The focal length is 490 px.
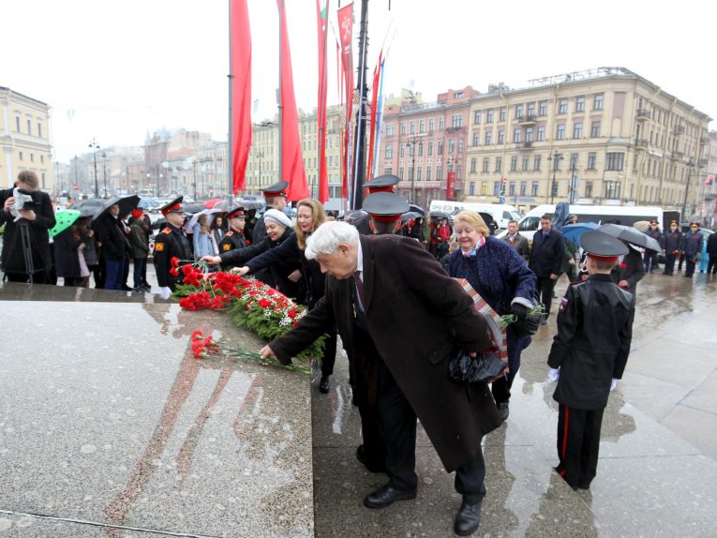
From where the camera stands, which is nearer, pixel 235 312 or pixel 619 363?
pixel 619 363

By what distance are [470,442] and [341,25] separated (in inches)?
354

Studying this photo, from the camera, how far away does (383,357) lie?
8.30ft

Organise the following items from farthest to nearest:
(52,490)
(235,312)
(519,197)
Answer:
(519,197) > (235,312) > (52,490)

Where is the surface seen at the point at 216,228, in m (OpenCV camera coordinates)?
(-2.67, -0.77, 9.14)

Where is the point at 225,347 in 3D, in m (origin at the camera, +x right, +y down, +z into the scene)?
(-0.93, 0.54, 3.37)

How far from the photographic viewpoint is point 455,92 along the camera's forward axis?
219ft

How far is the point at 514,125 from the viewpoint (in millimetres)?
60691

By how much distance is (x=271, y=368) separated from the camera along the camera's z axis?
3200 mm

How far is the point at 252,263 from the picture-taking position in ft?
14.7

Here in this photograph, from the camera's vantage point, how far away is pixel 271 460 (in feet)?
7.22

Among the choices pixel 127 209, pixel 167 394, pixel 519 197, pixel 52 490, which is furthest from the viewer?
pixel 519 197

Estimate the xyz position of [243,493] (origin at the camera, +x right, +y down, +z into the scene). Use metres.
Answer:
(-0.47, 0.91, 1.97)

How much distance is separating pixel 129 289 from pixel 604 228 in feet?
26.0

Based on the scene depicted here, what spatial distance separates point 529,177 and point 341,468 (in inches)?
2438

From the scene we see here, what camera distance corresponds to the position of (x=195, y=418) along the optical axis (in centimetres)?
246

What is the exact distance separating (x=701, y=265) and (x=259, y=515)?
2011cm

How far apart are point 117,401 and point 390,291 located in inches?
60.6

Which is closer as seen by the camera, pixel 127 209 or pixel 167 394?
pixel 167 394

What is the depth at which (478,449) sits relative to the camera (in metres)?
2.62

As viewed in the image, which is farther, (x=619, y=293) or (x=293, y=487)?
(x=619, y=293)

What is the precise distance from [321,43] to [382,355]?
9043 millimetres

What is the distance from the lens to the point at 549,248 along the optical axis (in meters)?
8.27
